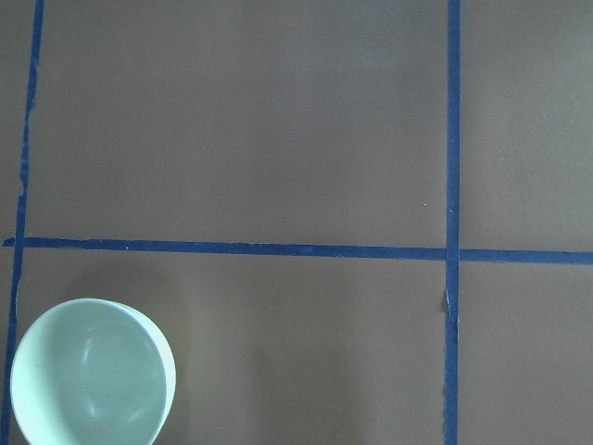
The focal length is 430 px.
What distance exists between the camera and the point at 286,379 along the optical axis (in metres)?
0.368

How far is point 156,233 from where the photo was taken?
0.394m

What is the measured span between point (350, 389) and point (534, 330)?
0.509 ft

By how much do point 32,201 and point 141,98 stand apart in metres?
0.146

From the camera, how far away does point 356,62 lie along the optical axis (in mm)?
377

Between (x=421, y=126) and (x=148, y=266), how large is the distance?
27.3 centimetres

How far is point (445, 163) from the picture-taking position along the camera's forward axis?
1.182ft

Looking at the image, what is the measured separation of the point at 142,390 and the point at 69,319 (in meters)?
0.089

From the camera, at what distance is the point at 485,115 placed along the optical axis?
35.8 cm

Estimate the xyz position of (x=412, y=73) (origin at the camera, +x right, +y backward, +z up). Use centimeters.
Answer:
(9.9, -36.9, 12.7)

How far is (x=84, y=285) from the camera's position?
15.84 inches

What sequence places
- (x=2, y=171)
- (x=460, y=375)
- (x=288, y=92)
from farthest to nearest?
(x=2, y=171) > (x=288, y=92) > (x=460, y=375)

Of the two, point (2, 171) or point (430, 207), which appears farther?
point (2, 171)

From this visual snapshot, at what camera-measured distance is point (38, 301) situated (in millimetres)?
408

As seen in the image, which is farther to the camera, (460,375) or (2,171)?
(2,171)

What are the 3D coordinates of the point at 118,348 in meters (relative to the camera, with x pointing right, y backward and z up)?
(-0.162, -0.386, -0.114)

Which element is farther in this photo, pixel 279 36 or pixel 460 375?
pixel 279 36

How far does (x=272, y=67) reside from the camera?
388 mm

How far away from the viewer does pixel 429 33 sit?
37.0 centimetres

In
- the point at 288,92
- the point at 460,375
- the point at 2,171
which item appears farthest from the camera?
the point at 2,171

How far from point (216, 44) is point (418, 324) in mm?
308

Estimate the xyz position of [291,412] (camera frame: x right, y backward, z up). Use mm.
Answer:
(-5, -365, -163)

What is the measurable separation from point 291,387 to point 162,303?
0.450 feet
